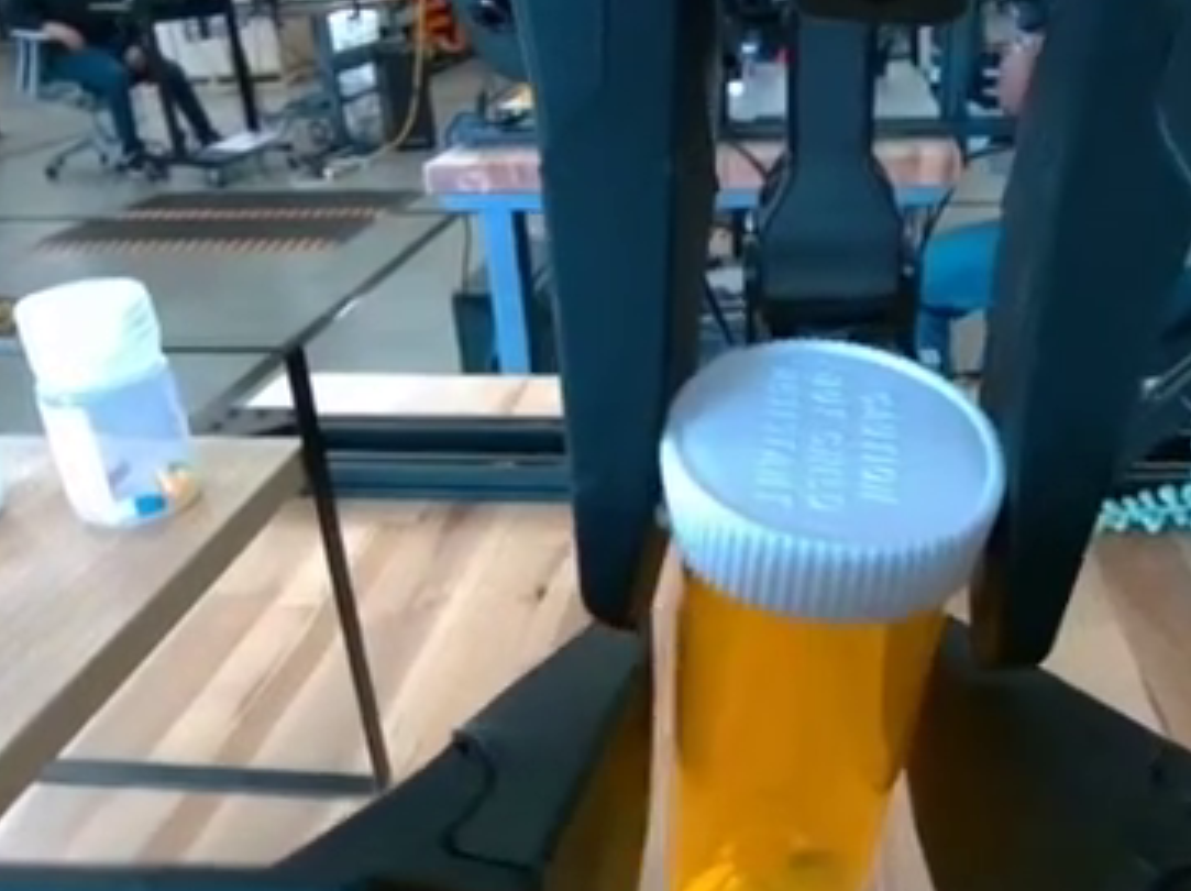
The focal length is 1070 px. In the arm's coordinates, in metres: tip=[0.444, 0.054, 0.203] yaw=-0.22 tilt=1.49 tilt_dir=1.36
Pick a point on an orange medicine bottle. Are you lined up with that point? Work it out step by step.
Orange medicine bottle: pixel (786, 694)
Spot straight below the gripper: (795, 660)
Offset right in the image: about -0.002 m
Offset up in the image: about -0.018 m
Image right, in the arm's axes = (cos(yaw), sin(yaw)) = (cos(-0.22), sin(-0.22)) = (0.976, -0.218)
Image up, in the arm's axes = (-sin(yaw), cos(yaw)) = (0.218, 0.976)
Move = offset right * image right + offset up * image up = -0.002 * (0.976, -0.218) + (-0.018) * (0.218, 0.976) = (-0.006, -0.017) m
Goal = tip + move = (0.444, 0.054) + (-0.006, -0.017) = (0.438, 0.037) m
Length of the move = sqrt((-0.006)^2 + (-0.017)^2) = 0.018 m
Lined up (within 0.02 m)? 0.018 < 0.02, so yes
